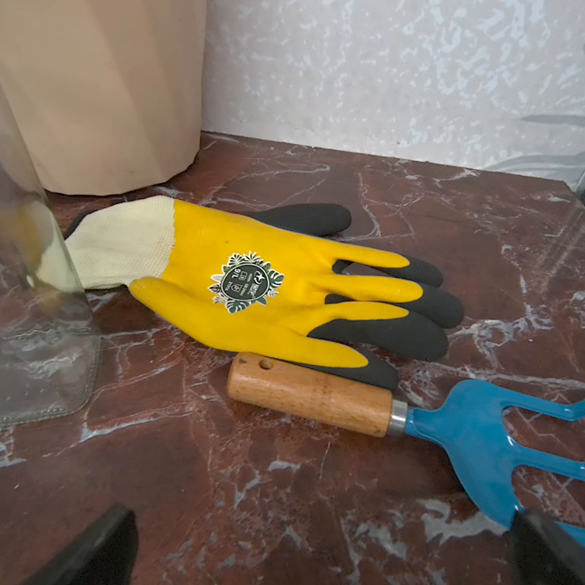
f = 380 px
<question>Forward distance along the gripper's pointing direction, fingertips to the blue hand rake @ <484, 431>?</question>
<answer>Approximately 8.4 centimeters.</answer>
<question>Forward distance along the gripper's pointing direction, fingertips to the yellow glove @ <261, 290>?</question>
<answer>Approximately 14.5 centimeters.</answer>
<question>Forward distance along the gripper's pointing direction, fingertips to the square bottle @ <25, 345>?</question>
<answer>Approximately 7.3 centimeters.</answer>
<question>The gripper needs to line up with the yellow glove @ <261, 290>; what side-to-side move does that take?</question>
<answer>That's 3.7 centimeters left.</answer>
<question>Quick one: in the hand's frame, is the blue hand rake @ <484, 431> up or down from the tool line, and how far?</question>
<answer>Shift 5.2 centimeters down.</answer>
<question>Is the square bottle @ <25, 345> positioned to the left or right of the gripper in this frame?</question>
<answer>Should be left.</answer>
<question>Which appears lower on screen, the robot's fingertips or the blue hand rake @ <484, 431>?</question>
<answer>In the frame, the robot's fingertips appear lower than the blue hand rake @ <484, 431>.</answer>
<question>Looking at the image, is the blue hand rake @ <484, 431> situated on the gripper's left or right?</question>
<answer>Hmm, right.</answer>
